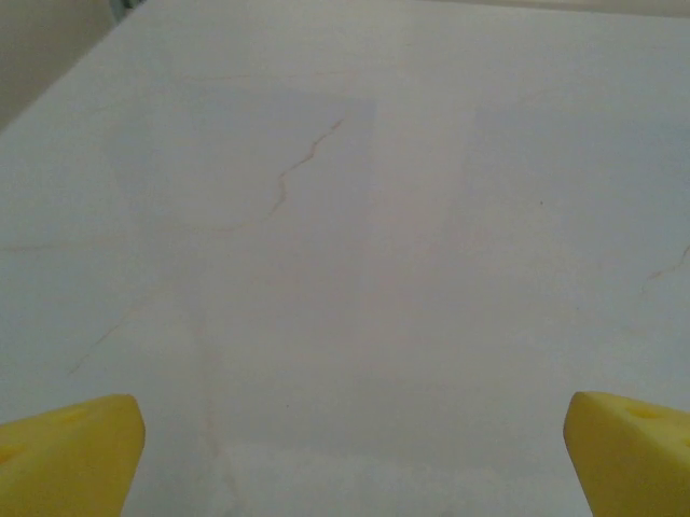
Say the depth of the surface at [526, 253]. Approximately 8.0 inches.
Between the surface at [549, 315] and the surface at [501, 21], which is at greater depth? The surface at [501, 21].
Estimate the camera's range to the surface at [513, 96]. Approximately 11.8 inches.
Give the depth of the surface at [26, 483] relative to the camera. Approximately 2.5 inches.
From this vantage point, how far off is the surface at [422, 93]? Approximately 11.7 inches.
